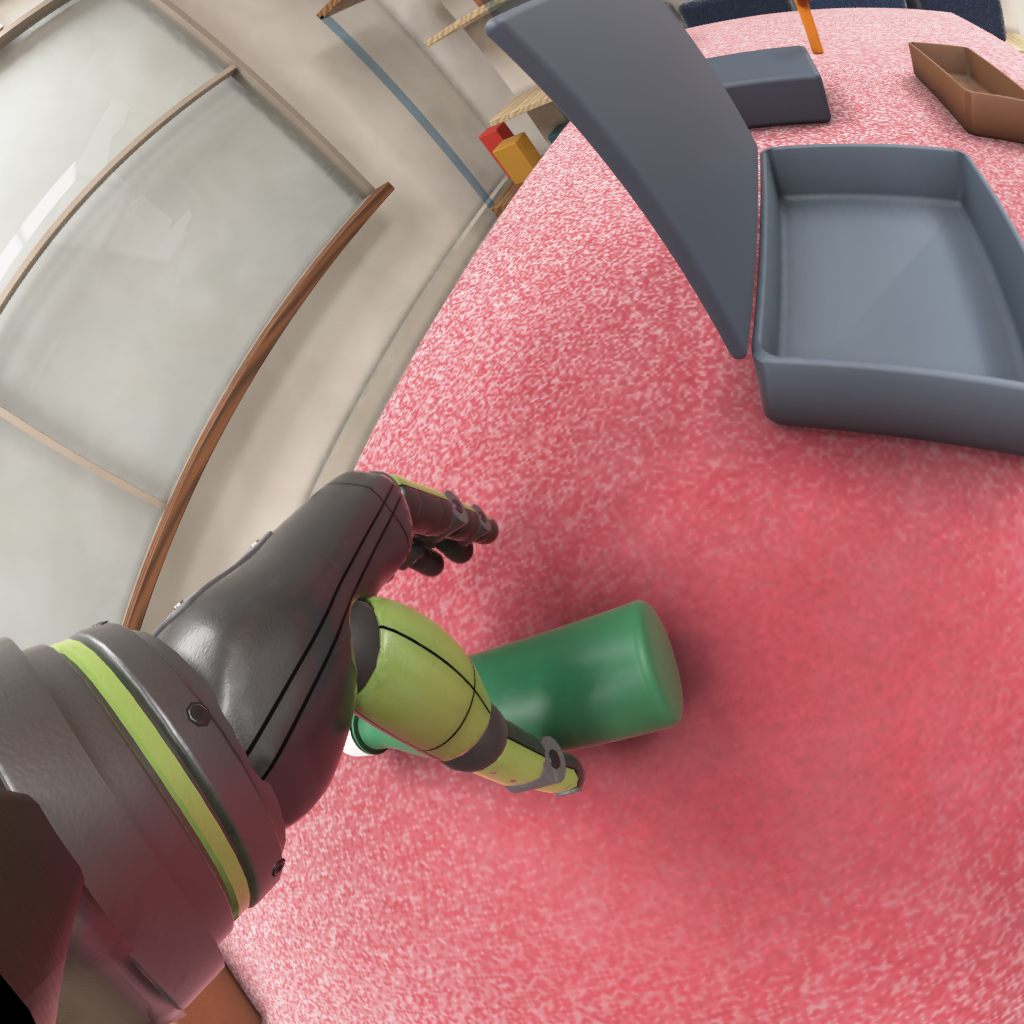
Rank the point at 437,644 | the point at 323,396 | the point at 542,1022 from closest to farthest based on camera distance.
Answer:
the point at 437,644 → the point at 542,1022 → the point at 323,396

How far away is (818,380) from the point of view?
6.25 inches

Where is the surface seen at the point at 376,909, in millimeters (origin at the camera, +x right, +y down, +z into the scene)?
(-82, 240, 198)

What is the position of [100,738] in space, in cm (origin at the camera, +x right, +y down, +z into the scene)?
(-5.2, 2.8, 3.7)

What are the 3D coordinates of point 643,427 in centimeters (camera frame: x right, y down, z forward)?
(7.3, -4.7, 24.7)

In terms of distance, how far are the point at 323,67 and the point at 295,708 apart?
2.62m

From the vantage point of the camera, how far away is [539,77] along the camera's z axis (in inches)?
3.50

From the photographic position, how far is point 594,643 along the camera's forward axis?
0.519 feet

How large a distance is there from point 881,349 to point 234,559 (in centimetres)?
190.9

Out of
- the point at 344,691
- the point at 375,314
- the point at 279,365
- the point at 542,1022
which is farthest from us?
the point at 375,314

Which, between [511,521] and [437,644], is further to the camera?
[511,521]

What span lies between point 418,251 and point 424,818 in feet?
7.76

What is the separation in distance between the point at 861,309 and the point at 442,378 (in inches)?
12.45

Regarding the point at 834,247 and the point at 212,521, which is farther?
the point at 212,521

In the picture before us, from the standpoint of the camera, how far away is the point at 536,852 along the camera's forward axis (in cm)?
17.6

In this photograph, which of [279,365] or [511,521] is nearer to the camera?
[511,521]

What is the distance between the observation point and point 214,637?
65mm

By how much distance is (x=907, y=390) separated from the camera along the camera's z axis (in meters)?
0.14

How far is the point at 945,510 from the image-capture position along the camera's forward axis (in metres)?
0.14

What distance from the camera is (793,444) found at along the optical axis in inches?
7.65

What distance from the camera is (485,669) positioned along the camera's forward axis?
179 millimetres

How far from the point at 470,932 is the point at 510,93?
314.7 cm

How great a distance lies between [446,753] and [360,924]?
231 millimetres
